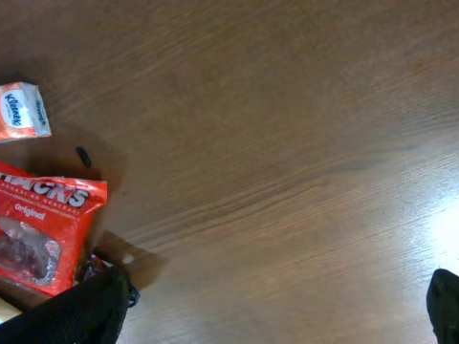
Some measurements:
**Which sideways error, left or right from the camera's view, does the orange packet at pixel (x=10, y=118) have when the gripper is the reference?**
Left.

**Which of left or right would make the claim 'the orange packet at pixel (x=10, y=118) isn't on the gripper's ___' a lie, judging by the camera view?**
Left.

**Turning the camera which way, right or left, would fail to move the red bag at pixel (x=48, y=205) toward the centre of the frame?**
Right.

